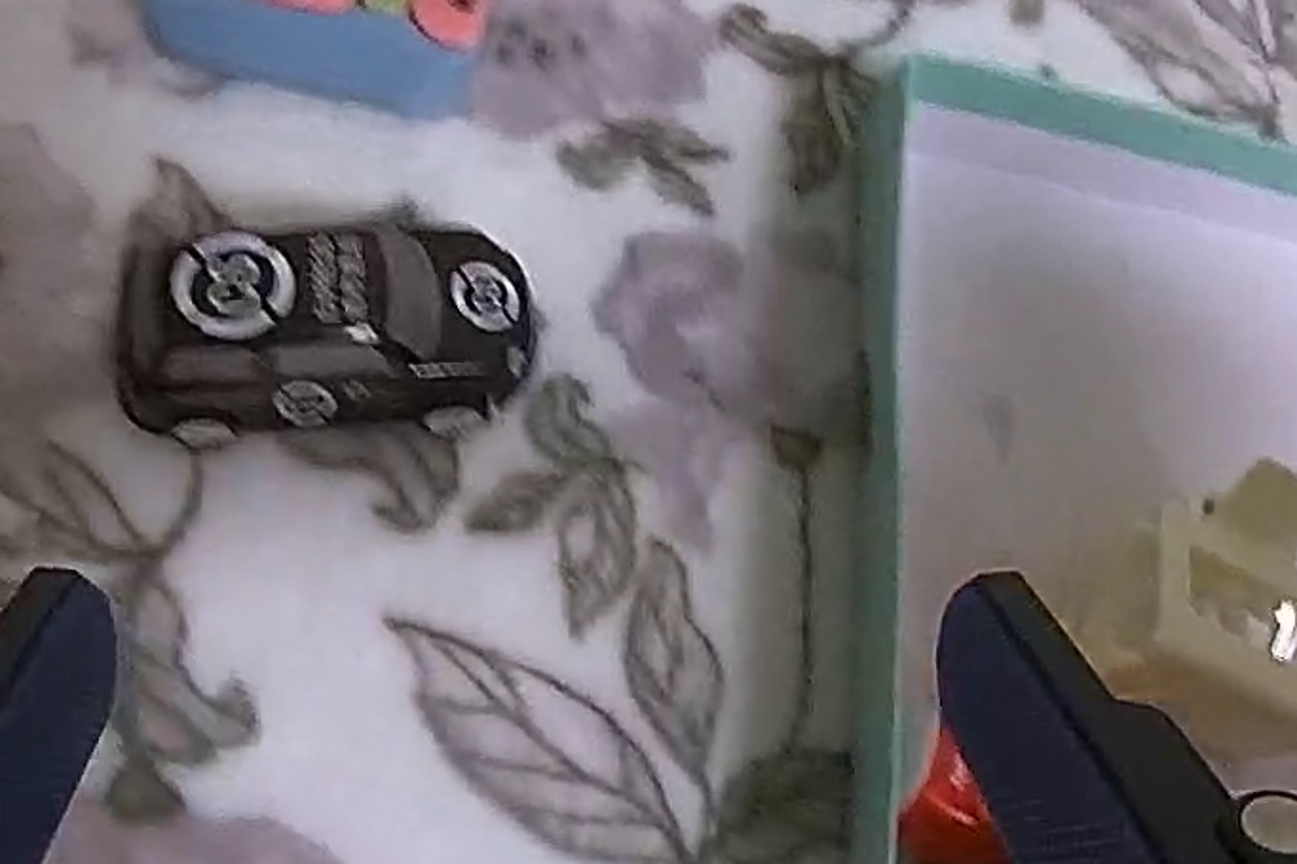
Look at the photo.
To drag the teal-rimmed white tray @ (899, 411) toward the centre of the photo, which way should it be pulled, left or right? left
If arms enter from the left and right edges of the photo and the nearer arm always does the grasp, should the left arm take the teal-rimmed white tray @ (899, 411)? no
